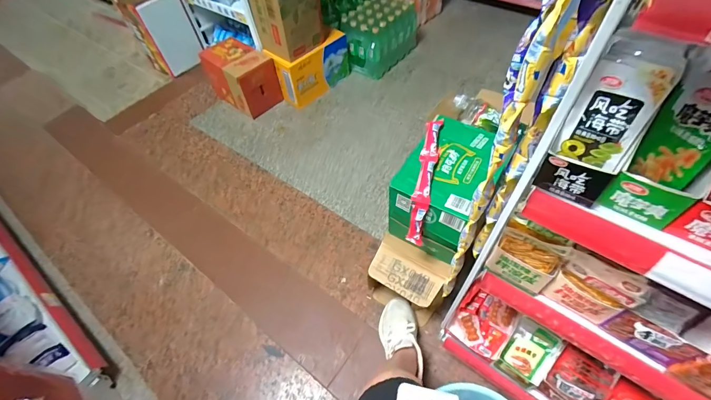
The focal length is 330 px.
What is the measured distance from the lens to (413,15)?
1598 mm

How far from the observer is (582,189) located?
390mm

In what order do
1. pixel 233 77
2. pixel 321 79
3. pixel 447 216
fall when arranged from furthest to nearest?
1. pixel 321 79
2. pixel 233 77
3. pixel 447 216

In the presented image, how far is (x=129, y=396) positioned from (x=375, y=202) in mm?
904

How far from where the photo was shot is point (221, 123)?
1530 mm

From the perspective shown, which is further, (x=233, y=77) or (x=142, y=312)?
(x=233, y=77)

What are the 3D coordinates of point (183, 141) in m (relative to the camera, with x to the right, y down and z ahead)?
(-0.761, -0.257, 1.479)

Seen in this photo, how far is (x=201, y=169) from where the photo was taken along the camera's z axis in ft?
4.578

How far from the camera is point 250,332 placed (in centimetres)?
98.2

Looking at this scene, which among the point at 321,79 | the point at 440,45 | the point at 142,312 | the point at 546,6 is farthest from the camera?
the point at 440,45

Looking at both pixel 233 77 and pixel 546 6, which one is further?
pixel 233 77

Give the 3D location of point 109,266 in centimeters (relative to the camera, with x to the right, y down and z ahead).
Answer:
(-85.6, 23.0, 116.2)

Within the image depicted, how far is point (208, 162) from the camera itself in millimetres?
1405

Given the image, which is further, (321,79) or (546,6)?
(321,79)

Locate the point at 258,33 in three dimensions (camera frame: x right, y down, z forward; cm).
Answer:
(-40.8, -69.7, 140.4)

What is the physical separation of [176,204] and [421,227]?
0.889m

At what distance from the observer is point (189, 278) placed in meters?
1.088

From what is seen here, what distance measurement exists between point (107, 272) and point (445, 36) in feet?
5.963

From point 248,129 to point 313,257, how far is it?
73.2 centimetres

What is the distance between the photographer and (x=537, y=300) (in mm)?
590

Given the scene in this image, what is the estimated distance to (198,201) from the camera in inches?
46.35

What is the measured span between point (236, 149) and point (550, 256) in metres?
1.261

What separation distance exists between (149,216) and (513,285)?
3.936 ft
